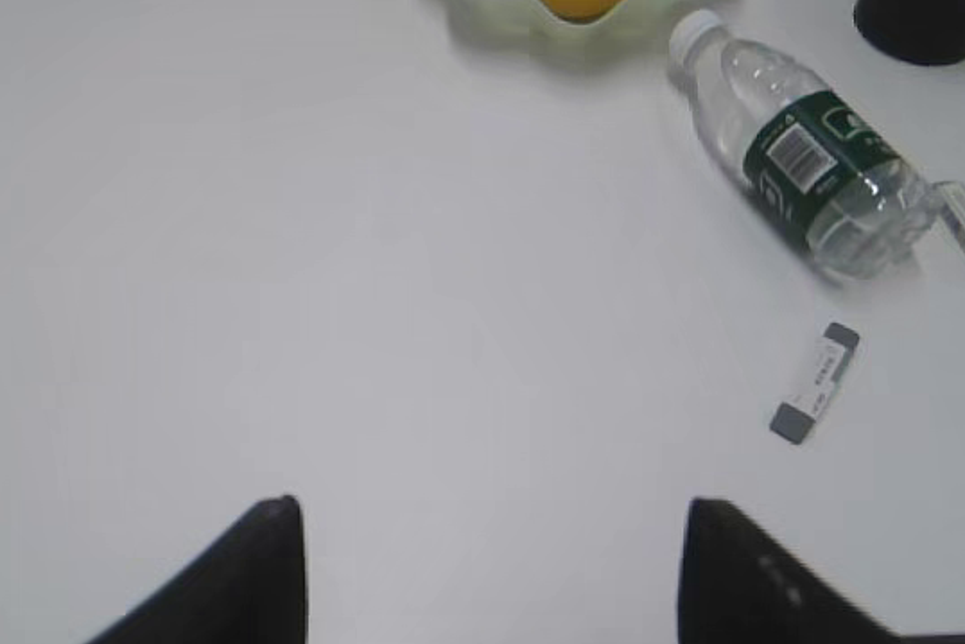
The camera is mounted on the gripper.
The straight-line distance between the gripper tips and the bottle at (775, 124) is 38 centimetres.
